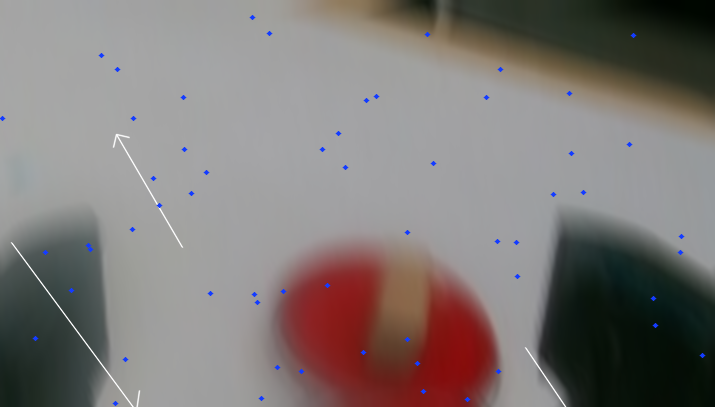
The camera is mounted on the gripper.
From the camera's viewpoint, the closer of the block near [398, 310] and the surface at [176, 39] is the block near [398, 310].
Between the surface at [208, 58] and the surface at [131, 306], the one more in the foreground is the surface at [131, 306].
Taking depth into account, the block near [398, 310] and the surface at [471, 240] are 114 millimeters apart.
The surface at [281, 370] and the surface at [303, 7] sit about 376 millimeters from each other.
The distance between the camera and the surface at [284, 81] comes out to 405 millimeters.
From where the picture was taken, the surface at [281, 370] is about 230 millimeters away.
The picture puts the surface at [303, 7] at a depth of 543 millimeters.
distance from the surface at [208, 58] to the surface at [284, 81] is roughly 48 millimeters
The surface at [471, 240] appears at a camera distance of 320 millimeters.
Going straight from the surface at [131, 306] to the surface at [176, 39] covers 228 millimeters.
